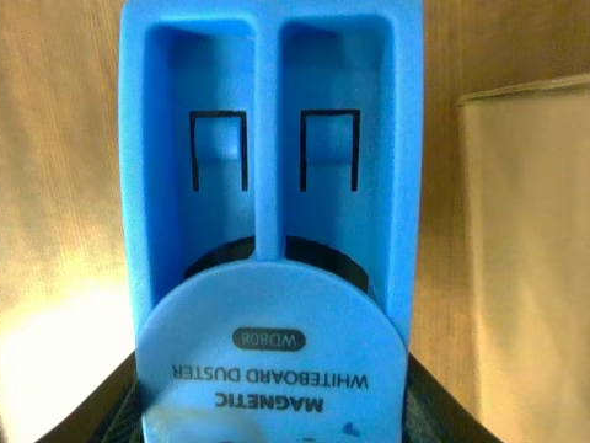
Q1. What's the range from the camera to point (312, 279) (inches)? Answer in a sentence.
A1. Its depth is about 2.6 in.

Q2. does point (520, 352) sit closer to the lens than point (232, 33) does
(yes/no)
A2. no

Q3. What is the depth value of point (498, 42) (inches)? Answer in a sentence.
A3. It's roughly 6.0 in from the lens.

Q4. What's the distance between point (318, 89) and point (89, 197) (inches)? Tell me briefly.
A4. Around 5.9 in.

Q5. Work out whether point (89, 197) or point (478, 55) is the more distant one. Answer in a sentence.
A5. Point (89, 197) lies farther out.

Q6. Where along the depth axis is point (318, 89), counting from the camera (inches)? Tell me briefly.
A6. 2.8 in or so.

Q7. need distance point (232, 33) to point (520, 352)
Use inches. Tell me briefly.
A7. About 7.2 in apart.

